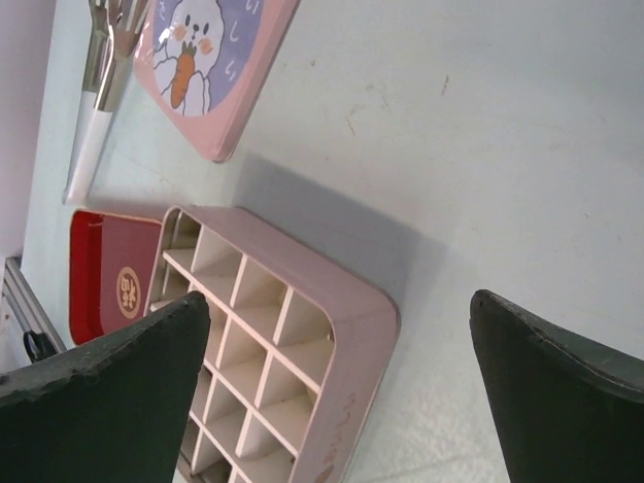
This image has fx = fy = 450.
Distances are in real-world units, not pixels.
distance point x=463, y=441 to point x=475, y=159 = 15 cm.
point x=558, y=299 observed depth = 20 cm.
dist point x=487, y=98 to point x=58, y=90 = 62 cm.
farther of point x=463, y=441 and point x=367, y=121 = Point x=367, y=121.
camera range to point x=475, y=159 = 23 cm.
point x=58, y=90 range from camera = 63 cm.
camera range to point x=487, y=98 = 23 cm.
